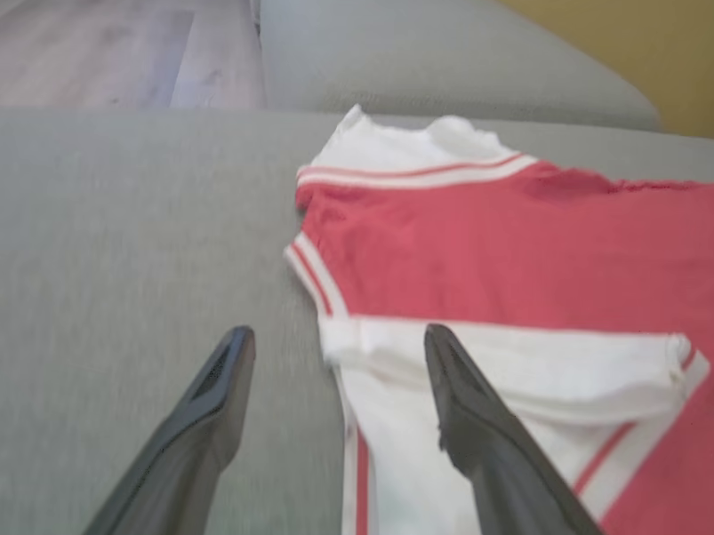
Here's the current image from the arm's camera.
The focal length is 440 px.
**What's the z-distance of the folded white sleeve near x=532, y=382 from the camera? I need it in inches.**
6.4 inches

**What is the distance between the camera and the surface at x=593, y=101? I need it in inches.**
24.9 inches

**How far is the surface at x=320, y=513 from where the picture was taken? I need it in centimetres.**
12.9 centimetres

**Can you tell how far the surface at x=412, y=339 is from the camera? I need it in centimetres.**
16.9 centimetres

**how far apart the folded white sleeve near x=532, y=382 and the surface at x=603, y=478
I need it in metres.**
0.039 metres

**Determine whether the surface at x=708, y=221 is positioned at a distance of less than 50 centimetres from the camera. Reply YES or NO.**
YES

